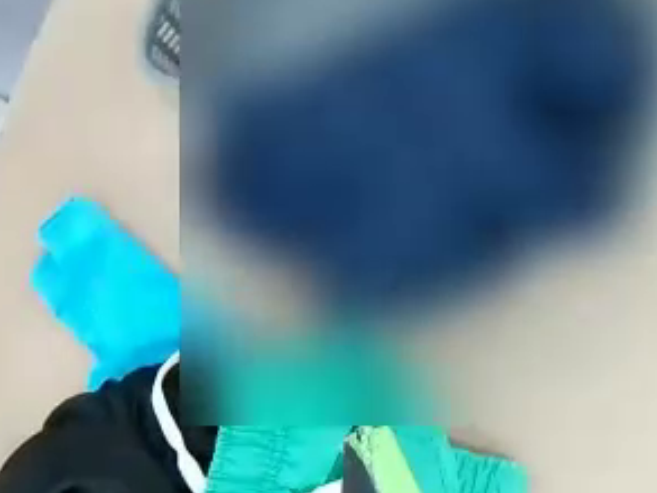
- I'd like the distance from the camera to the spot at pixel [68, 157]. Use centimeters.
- 56.1 centimeters
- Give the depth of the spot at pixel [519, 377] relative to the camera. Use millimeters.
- 557 millimeters
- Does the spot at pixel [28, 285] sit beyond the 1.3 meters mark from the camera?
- no
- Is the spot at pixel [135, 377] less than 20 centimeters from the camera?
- no
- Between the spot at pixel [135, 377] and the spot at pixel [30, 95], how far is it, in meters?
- 0.232 meters
